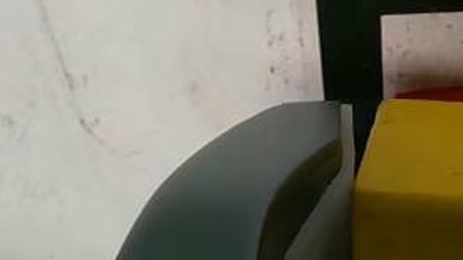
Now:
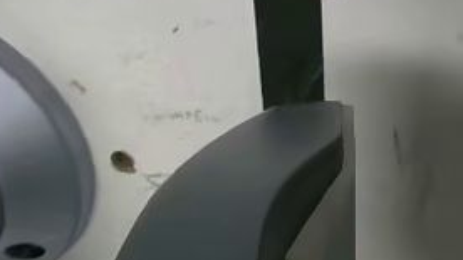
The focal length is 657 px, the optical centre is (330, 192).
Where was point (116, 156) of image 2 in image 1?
out of view
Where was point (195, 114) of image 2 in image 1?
out of view
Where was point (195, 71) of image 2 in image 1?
out of view
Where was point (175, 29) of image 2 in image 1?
out of view
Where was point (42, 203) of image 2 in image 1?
out of view
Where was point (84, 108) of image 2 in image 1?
out of view
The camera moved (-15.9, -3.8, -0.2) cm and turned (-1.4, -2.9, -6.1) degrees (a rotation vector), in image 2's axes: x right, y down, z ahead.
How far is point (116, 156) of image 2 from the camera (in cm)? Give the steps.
In image 1: out of view, so can't triangulate
Depth ≈ 23.2 cm
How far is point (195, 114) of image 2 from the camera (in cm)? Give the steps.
In image 1: out of view, so can't triangulate
Depth ≈ 21.8 cm
